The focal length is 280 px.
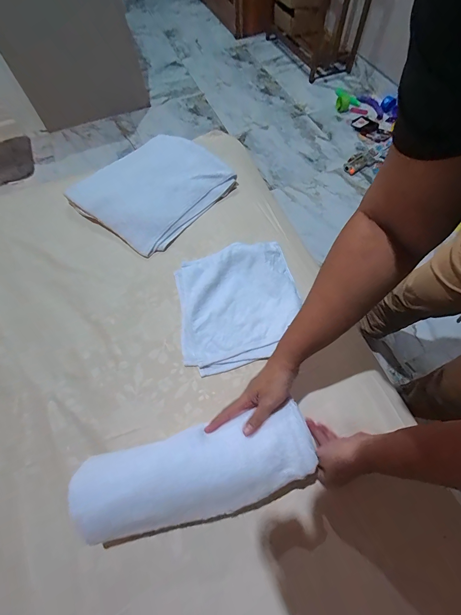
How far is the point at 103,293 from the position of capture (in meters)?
0.609

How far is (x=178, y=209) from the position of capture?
0.662m

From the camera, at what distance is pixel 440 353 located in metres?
1.017

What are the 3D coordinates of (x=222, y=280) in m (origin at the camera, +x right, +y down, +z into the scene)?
(-0.017, -0.058, 0.593)

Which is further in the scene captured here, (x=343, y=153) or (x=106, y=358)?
(x=343, y=153)

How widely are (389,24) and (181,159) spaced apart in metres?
1.559

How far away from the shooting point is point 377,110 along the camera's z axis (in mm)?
1564

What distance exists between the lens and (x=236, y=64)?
72.67 inches

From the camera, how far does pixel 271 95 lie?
1.745 m

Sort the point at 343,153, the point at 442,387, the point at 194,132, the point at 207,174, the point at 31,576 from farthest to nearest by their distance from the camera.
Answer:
the point at 194,132
the point at 343,153
the point at 207,174
the point at 442,387
the point at 31,576

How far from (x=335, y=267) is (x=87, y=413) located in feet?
1.569

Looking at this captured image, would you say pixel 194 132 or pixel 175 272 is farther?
pixel 194 132

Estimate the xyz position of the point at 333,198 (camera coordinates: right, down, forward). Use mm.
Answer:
(487, -514, 1333)

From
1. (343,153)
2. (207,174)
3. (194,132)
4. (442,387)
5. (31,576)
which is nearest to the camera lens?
(31,576)

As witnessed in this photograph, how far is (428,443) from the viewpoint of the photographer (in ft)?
1.108

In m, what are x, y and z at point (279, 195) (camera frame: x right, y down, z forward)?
(0.240, -0.542, 1.370)

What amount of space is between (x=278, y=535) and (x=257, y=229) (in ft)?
1.974

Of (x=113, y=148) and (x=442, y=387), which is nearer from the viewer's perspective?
(x=442, y=387)

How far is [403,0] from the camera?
1.367 m

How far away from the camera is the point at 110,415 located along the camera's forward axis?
1.646 ft

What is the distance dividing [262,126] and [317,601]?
188.8cm

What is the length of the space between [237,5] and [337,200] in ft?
4.596

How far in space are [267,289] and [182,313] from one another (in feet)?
0.591
